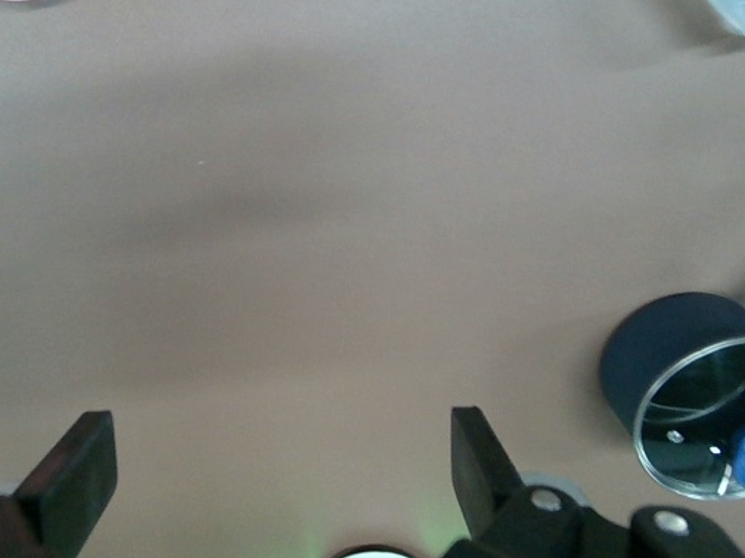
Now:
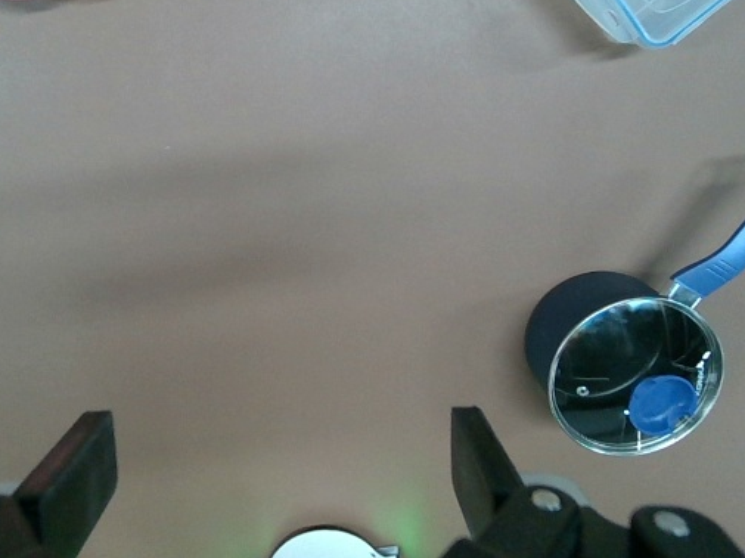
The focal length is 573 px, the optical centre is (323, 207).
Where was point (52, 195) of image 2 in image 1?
[73, 216]
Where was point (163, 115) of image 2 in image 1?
[194, 126]
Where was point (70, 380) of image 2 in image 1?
[103, 405]
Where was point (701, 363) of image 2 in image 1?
out of view
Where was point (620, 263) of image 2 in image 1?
[715, 283]
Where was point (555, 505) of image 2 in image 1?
on the gripper
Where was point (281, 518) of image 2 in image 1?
[326, 536]
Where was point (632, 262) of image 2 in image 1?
[729, 282]
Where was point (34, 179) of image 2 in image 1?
[52, 198]
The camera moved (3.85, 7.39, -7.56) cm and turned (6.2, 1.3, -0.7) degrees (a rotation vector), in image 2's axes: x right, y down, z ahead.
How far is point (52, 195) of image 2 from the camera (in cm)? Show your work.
Match in image 1: (73, 216)
Lens distortion: small
Without the rotation = (73, 216) rotated by (-6.2, -1.3, 0.7) degrees = (55, 276)
Parallax in y = 276 - 195 = 81 px
Pixels from centre = 276 - 207 = 69 px
Depth = (focal length * move down - pixels from centre * move ahead) / parallax = (573 * 7.39 - 69 * (-7.56)) / 81 = (4234.47 - (-521.64)) / 81 = 4756.11 / 81 = 58.7 cm
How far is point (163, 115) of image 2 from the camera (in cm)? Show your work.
Match in image 1: (194, 126)
Lens distortion: small
Without the rotation = (194, 126) rotated by (-6.2, -1.3, 0.7) degrees = (182, 187)
Parallax in y = 187 - 115 = 72 px
Pixels from centre = 187 - 207 = -20 px
Depth = (focal length * move down - pixels from centre * move ahead) / parallax = (573 * 7.39 - (-20) * (-7.56)) / 72 = (4234.47 - 151.2) / 72 = 4083.27 / 72 = 56.7 cm
